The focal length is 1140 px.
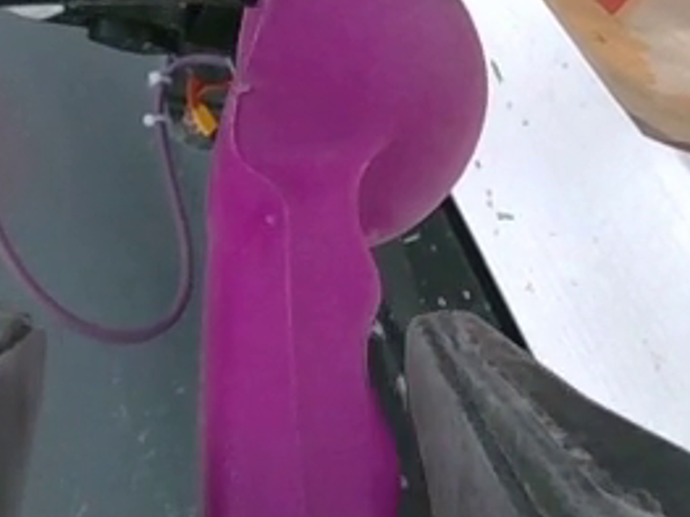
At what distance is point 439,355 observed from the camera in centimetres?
13.3

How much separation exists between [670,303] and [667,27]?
16.6cm

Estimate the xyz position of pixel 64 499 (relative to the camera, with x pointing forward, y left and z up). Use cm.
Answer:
(76.8, 19.2, -16.3)

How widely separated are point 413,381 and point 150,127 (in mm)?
585

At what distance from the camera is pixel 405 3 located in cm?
18.2

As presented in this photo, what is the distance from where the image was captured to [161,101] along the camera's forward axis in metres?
0.702

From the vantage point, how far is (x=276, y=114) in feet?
0.552

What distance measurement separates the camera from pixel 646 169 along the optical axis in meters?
0.486

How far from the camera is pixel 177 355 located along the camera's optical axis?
689 millimetres

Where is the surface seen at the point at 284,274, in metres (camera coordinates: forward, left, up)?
(0.151, 0.008, -0.002)

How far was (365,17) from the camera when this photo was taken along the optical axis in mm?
178

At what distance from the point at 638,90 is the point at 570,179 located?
132mm

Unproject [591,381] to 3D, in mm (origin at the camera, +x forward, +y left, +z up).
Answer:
(501, -104, -52)

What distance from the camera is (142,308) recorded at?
71.5 centimetres

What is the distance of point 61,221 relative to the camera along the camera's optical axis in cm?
78.5
